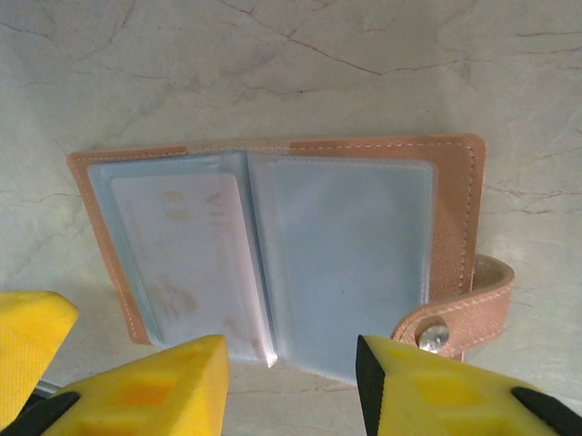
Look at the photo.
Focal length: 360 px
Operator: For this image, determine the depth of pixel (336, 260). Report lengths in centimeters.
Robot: 12.7 cm, roughly.
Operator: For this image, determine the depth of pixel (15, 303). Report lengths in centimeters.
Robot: 13.9 cm, roughly.
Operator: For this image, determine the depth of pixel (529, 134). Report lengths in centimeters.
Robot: 10.3 cm, roughly.
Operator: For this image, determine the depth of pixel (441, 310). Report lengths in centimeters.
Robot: 10.0 cm, roughly.
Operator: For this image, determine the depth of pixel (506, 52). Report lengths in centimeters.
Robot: 9.6 cm, roughly.
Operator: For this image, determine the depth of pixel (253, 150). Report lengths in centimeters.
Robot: 13.0 cm, roughly.
